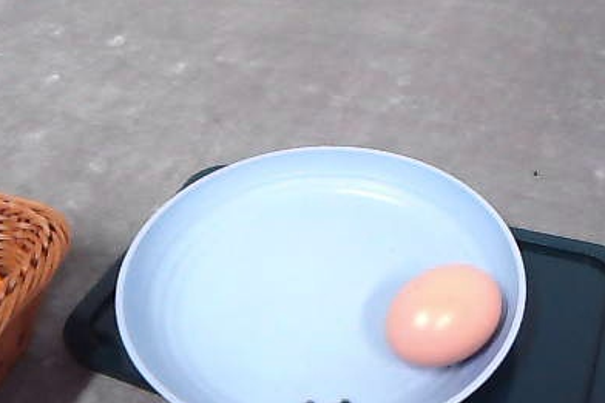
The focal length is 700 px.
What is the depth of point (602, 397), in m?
0.307
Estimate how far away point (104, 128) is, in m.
0.500
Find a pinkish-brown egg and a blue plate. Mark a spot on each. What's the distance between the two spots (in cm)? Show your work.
Pinkish-brown egg: pixel (446, 311), depth ≈ 30.1 cm
Blue plate: pixel (258, 283), depth ≈ 36.8 cm
Offset across the image ≈ 8.8 cm
Depth offset = 36.8 − 30.1 = 6.7 cm
Straight-line distance = √(offset across the image² + depth offset²) = √(8.8² + 6.7²) = 11.1 cm
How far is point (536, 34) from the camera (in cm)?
55.4
